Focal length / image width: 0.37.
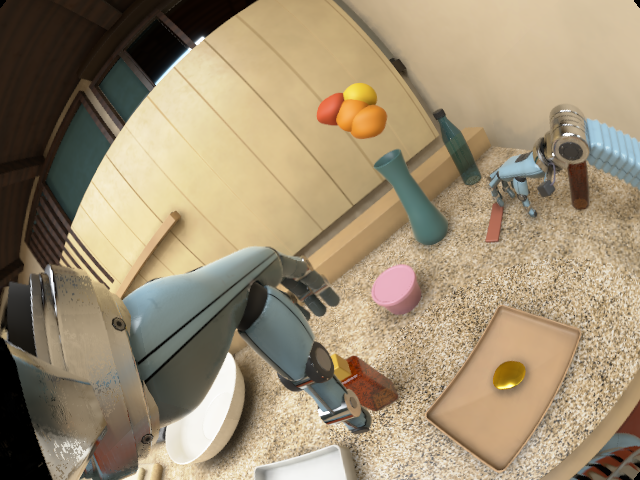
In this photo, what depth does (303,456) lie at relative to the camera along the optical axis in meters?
0.299

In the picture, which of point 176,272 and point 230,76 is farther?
point 176,272

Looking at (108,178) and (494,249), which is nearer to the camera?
(494,249)

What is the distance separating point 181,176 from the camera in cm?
90.4

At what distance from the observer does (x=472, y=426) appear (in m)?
0.208

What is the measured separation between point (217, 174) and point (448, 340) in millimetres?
993

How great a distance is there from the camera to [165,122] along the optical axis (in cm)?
80.4

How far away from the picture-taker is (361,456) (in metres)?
0.273

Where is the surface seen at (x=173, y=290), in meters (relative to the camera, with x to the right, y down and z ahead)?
(-0.045, 0.016, 0.063)

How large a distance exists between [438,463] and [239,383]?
1.680ft

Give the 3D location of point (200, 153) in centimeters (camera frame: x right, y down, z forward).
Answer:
(-51.1, -37.0, 88.4)

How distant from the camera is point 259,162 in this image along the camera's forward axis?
93.9cm

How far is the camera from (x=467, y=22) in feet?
1.318

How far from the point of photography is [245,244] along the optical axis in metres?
1.058

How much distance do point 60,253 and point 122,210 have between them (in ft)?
2.466

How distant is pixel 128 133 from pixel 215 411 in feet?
3.973

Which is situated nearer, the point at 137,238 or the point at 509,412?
the point at 509,412

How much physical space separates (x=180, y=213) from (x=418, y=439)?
1.144 meters

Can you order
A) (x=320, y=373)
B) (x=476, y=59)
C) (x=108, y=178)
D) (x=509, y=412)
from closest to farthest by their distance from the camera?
(x=320, y=373), (x=509, y=412), (x=476, y=59), (x=108, y=178)

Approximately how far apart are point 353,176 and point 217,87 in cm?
71.7

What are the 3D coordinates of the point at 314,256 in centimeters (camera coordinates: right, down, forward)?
(-1.8, 5.5, 78.9)

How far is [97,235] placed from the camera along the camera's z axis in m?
0.911

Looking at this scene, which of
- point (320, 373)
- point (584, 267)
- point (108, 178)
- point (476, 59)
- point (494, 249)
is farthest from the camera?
point (108, 178)
